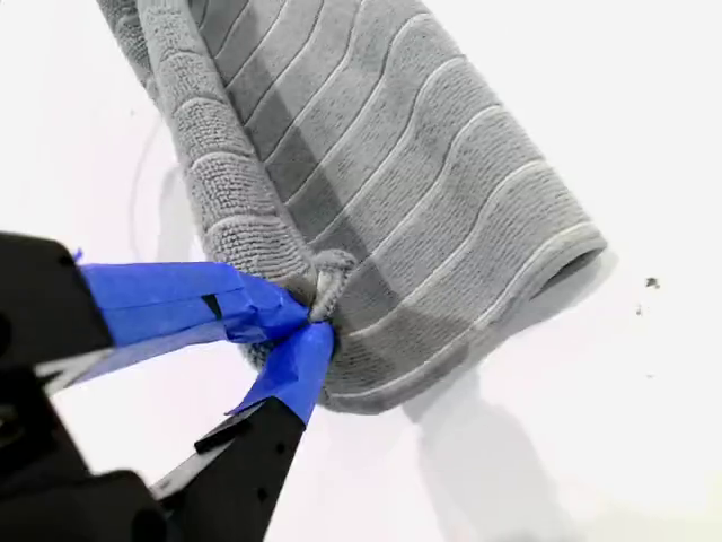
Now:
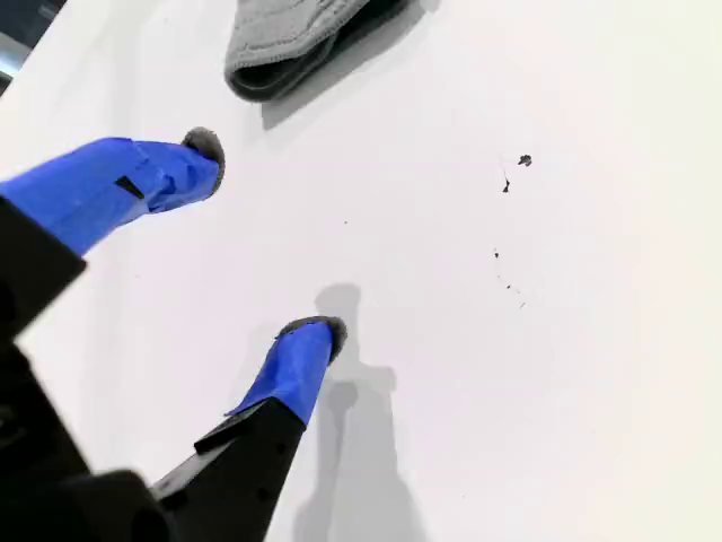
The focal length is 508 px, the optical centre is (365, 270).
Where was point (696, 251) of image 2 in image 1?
out of view
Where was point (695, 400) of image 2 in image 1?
out of view
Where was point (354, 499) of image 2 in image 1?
out of view
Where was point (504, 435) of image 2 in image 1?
out of view
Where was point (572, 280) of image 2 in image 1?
out of view
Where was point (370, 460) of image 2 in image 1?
out of view
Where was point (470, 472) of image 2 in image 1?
out of view
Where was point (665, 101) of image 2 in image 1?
out of view
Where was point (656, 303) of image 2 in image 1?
out of view
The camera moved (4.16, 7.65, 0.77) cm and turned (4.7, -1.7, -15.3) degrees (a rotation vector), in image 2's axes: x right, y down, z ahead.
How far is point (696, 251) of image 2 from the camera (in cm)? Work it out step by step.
In image 1: out of view, so can't triangulate
Depth by eye ≈ 11.4 cm
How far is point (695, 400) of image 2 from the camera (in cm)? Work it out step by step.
In image 1: out of view, so can't triangulate
Depth by eye ≈ 10.7 cm
